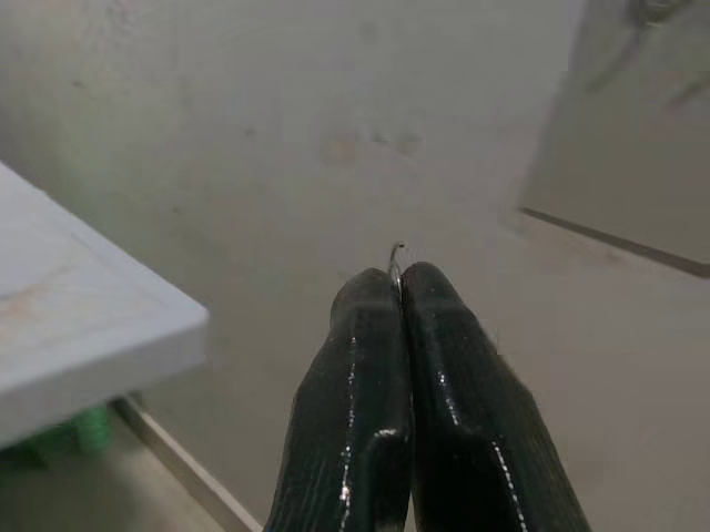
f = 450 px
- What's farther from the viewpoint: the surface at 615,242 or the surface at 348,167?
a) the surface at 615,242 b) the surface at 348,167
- b)
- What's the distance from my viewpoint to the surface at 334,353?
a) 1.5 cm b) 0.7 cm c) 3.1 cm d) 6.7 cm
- d)
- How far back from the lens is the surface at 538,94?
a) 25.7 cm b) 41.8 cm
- b)
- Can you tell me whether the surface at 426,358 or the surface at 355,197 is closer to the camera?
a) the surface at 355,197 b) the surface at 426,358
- b)
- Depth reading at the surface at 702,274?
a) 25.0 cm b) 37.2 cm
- b)
